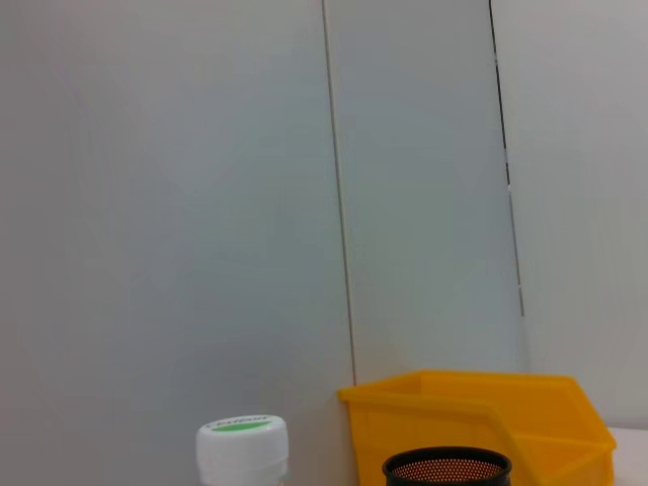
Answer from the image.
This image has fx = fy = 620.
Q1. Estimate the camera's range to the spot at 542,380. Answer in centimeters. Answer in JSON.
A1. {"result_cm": 61.9}

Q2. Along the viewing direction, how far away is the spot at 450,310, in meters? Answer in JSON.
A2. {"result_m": 0.812}

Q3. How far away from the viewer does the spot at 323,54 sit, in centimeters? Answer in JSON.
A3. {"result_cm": 68.0}

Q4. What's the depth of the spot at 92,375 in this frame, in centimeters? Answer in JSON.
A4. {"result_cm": 45.6}

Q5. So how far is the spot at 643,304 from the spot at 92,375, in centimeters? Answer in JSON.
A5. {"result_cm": 73.0}

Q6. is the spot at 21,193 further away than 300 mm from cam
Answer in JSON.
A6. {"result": true}

